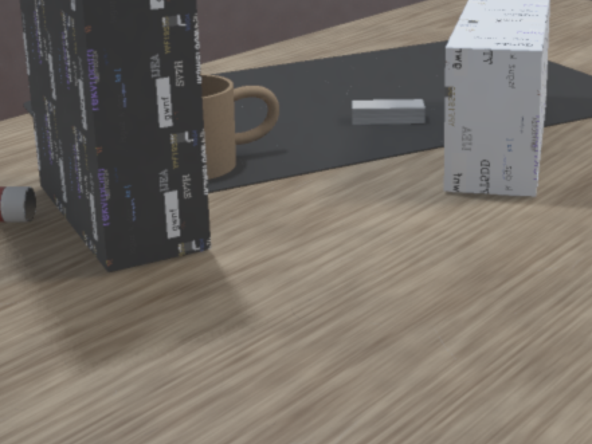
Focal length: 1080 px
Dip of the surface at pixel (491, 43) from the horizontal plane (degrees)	2
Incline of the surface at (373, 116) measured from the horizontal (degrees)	89
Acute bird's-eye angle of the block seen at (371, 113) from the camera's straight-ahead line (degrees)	87
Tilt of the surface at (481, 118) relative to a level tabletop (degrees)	90
